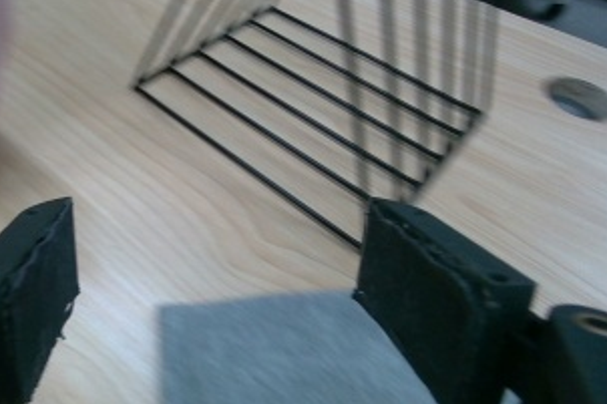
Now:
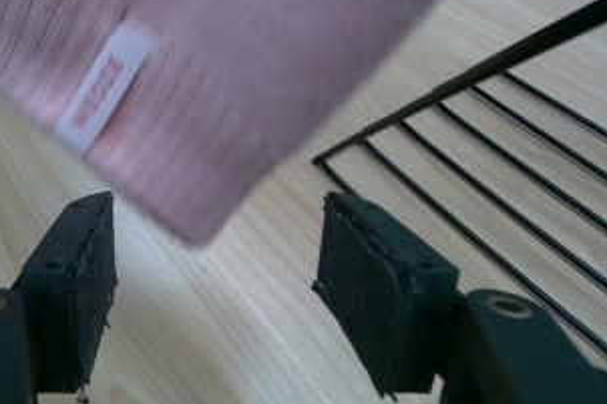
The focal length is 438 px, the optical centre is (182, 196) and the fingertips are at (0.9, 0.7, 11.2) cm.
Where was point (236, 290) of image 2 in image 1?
[67, 183]
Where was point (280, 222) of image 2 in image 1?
[114, 141]
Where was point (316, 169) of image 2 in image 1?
[139, 97]
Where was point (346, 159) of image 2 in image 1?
[164, 88]
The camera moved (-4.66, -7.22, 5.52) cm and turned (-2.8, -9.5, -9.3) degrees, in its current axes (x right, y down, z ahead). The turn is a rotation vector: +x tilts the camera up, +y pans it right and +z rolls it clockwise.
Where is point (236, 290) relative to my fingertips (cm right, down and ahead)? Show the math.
Match in image 1: (67, 183)
Lens distortion: small
Without the rotation = (67, 183) rotated by (2.8, 9.5, 9.3) degrees = (147, 150)
Shift in y = 150 - 290 = -140 px
Pixels from centre = 150 - 196 = -46 px
Depth = (focal length * move down - pixels from centre * move ahead) / shift = (438 * (-7.22) - (-46) * 5.52) / (-140) = (-3162.36 - (-253.92)) / (-140) = -2908.44 / (-140) = 20.8 cm
Right of the camera = (x - centre x) * depth / focal length = (236 - 182) * 20.8 / 438 = 2.6 cm
Down from the camera = (y - centre y) * depth / focal length = (290 - 196) * 20.8 / 438 = 4.5 cm
Offset = (right, down, depth) - fingertips = (2.6, 4.5, 20.8) - (0.9, 0.7, 11.2) = (1.7, 3.8, 9.6) cm
Is that point where the fingertips would close? no
